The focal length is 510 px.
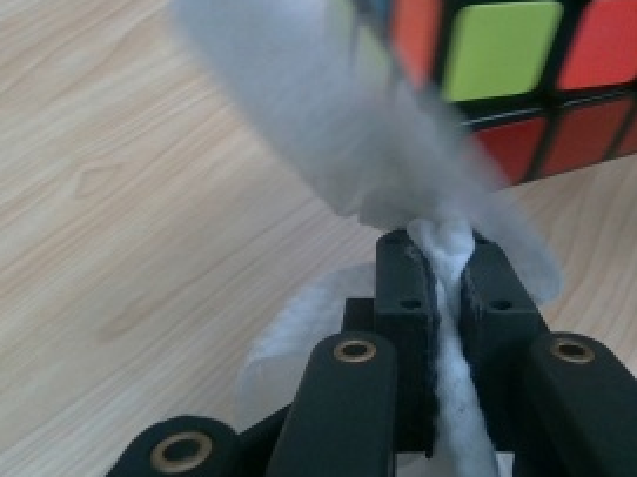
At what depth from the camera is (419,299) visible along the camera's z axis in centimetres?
7.9

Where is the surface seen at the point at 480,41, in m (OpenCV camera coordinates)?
(0.022, -0.027, 0.068)

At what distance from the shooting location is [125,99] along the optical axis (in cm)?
24.0

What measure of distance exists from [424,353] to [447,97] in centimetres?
3.9

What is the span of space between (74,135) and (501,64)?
204mm

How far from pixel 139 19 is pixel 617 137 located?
24.7 centimetres

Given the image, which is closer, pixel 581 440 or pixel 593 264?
pixel 581 440

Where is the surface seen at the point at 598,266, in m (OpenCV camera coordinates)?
(0.115, 0.012, 0.197)

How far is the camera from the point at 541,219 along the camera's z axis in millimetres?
208

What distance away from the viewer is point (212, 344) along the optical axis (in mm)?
180

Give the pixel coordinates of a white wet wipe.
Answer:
[323, 123]

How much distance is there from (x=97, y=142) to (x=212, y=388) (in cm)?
12.0

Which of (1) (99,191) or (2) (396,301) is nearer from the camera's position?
(2) (396,301)

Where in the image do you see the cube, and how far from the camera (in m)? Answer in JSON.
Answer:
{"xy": [558, 66], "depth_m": 0.074}

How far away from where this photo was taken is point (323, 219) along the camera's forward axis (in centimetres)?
20.7

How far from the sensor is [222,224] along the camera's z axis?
20.6cm

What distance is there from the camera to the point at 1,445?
163mm

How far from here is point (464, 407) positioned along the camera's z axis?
0.239 feet

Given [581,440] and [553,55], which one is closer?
[581,440]
